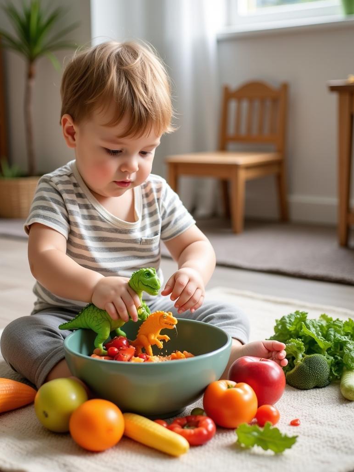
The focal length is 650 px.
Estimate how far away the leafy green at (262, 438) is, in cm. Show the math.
Opposite edges: (235, 432), (296, 442)
Actual size ~ 8.2 cm
Apparent size = sqrt((296 - 235)**2 + (442 - 432)**2) = 62 px
Distance = focal length * actual size / apparent size = 650 * 8.2 / 62 = 86.0 cm
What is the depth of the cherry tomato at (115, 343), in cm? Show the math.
Opposite edges: (104, 346), (128, 342)
Actual size ~ 3.9 cm
Apparent size = sqrt((128 - 104)**2 + (346 - 342)**2) = 24 px
Distance = focal length * actual size / apparent size = 650 * 3.9 / 24 = 105.6 cm
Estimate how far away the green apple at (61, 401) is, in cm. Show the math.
Opposite edges: (62, 378), (62, 432)
Actual size ~ 7.9 cm
Apparent size = 432 - 378 = 54 px
Distance = focal length * actual size / apparent size = 650 * 7.9 / 54 = 95.1 cm
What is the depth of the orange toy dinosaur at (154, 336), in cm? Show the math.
Opposite edges: (171, 313), (146, 354)
Actual size ~ 7.7 cm
Apparent size = sqrt((171 - 146)**2 + (354 - 313)**2) = 48 px
Distance = focal length * actual size / apparent size = 650 * 7.7 / 48 = 104.3 cm
